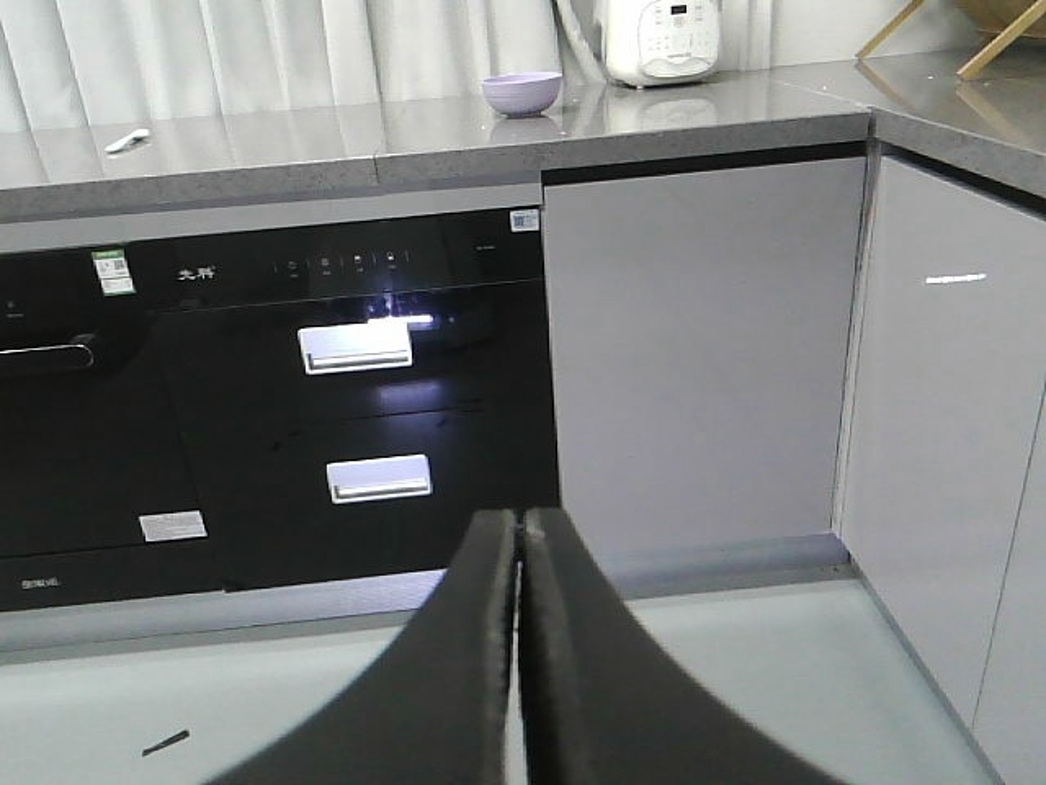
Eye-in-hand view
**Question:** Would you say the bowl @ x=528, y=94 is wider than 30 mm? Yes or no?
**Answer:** yes

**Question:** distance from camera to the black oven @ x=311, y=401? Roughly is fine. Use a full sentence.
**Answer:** The estimated depth of the black oven @ x=311, y=401 from the camera is 129 cm.

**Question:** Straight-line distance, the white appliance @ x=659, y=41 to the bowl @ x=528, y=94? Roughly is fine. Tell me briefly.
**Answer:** Straight-line distance, the white appliance @ x=659, y=41 to the bowl @ x=528, y=94: 34 cm.

